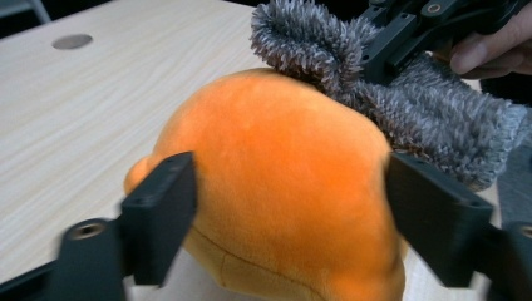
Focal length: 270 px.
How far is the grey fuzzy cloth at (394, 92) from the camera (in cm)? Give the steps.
True size ≈ 12.3 cm
Edges: (254, 14), (507, 155)
Apparent size = √((507 − 254)² + (155 − 14)²) = 290 px
Distance from the camera = focal length × true size ÷ apparent size = 270 × 12.3 ÷ 290 = 11.5 cm
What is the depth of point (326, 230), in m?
0.08
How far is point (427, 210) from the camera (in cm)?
7.4
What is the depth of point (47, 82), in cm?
30.6
